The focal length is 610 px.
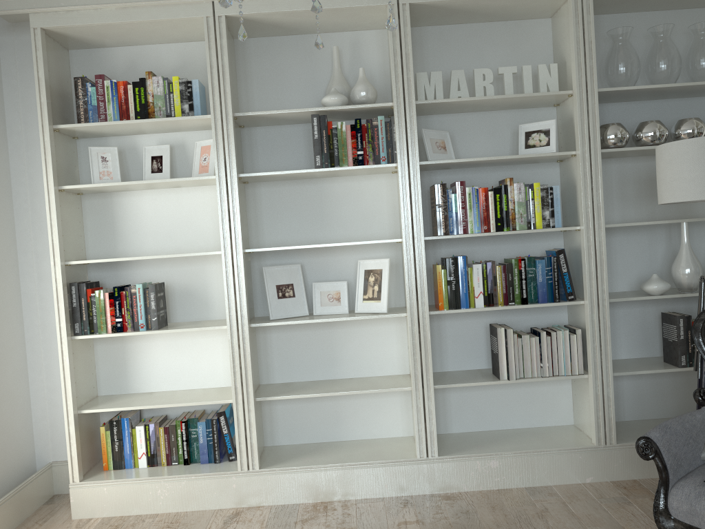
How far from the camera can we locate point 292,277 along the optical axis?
3533 mm

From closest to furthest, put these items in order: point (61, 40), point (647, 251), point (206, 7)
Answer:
1. point (206, 7)
2. point (61, 40)
3. point (647, 251)

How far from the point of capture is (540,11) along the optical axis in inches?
137

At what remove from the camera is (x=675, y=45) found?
3.44 meters

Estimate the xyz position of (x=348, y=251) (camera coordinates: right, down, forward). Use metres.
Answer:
(-0.02, -0.08, 3.65)

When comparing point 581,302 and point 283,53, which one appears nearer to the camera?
point 581,302

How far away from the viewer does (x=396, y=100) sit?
3.25 m

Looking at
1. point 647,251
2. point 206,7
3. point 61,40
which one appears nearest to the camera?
point 206,7

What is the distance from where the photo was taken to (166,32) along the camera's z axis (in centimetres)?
340

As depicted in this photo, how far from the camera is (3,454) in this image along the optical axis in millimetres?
3335

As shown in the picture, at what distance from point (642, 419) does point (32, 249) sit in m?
3.80

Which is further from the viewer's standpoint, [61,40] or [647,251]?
[647,251]

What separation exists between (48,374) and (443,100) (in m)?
2.80

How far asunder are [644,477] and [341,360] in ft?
5.87

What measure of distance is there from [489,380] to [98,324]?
2174 millimetres

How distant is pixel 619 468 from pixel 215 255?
257 centimetres

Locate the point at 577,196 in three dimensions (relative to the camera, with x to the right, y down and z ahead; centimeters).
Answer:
(125, -38, 339)

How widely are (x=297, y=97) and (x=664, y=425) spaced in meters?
2.55

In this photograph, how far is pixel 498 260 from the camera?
12.0ft

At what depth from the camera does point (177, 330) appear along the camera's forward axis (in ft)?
10.9

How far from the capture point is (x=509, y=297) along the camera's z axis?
11.0 ft

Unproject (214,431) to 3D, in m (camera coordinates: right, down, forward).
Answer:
(-0.78, 0.94, 3.44)

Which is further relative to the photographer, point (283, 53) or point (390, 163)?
point (283, 53)
